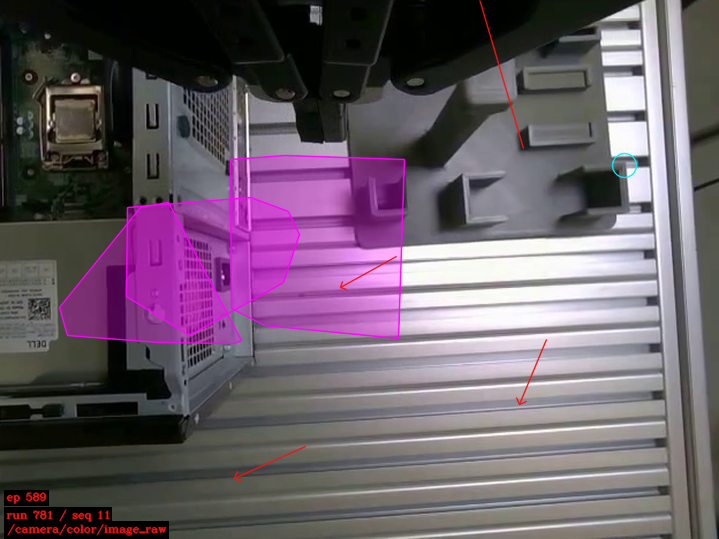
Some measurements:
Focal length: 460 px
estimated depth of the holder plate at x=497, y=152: 37.1 cm
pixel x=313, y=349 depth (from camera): 36.7 cm
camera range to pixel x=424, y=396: 37.0 cm
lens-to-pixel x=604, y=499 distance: 37.7 cm
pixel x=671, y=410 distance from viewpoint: 38.1 cm
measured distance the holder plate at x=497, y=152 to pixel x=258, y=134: 19.6 cm
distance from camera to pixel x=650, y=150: 38.6 cm
